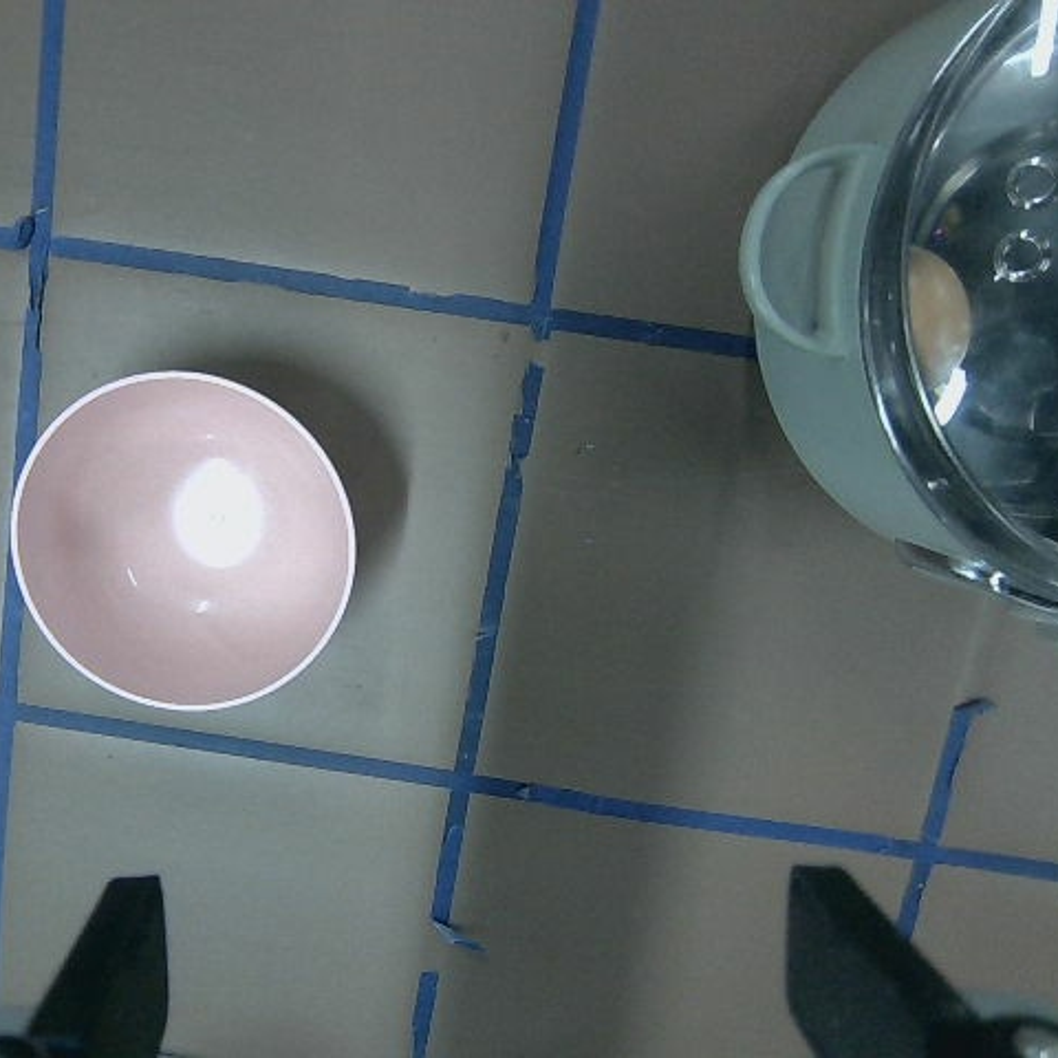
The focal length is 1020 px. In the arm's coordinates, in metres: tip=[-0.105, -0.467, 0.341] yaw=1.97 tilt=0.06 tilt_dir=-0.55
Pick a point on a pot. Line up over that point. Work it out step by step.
Pot: pixel (924, 424)
Spot straight below the gripper: (456, 544)
Offset right in the image ≈ 0.161 m
Offset up in the image ≈ 0.061 m
Image right, in the arm's axes = (cos(yaw), sin(yaw)) = (cos(1.97), sin(1.97)) = (-0.389, 0.921)
Image up, in the arm's axes = (-sin(yaw), cos(yaw)) = (-0.921, -0.389)
Move = offset right × image right + offset up × image up = 0.161 × (-0.389, 0.921) + 0.061 × (-0.921, -0.389) = (-0.119, 0.125) m
Target = tip + move = (-0.105, -0.467) + (-0.119, 0.125) = (-0.224, -0.342) m
Length of the move = √((-0.119)² + 0.125²) = 0.173 m
Lined up to begin with (within 0.02 m)? 0.173 ≥ 0.02, so no
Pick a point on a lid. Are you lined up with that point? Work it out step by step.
Lid: pixel (979, 236)
Spot straight below the gripper: (456, 544)
Offset right in the image ≈ 0.218 m
Offset up in the image ≈ 0.133 m
Image right, in the arm's axes = (cos(yaw), sin(yaw)) = (cos(1.97), sin(1.97)) = (-0.389, 0.921)
Image up, in the arm's axes = (-sin(yaw), cos(yaw)) = (-0.921, -0.389)
Move = offset right × image right + offset up × image up = 0.218 × (-0.389, 0.921) + 0.133 × (-0.921, -0.389) = (-0.207, 0.149) m
Target = tip + move = (-0.105, -0.467) + (-0.207, 0.149) = (-0.312, -0.318) m
Length of the move = √((-0.207)² + 0.149²) = 0.255 m
Lined up (within 0.02 m)? 0.255 ≥ 0.02, so no
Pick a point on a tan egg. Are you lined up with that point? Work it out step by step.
Tan egg: pixel (940, 309)
Spot straight below the gripper: (456, 544)
Offset right in the image ≈ 0.188 m
Offset up in the image ≈ 0.102 m
Image right, in the arm's axes = (cos(yaw), sin(yaw)) = (cos(1.97), sin(1.97)) = (-0.389, 0.921)
Image up, in the arm's axes = (-sin(yaw), cos(yaw)) = (-0.921, -0.389)
Move = offset right × image right + offset up × image up = 0.188 × (-0.389, 0.921) + 0.102 × (-0.921, -0.389) = (-0.167, 0.133) m
Target = tip + move = (-0.105, -0.467) + (-0.167, 0.133) = (-0.272, -0.334) m
Length of the move = √((-0.167)² + 0.133²) = 0.213 m
Lined up (within 0.02 m)? 0.213 ≥ 0.02, so no
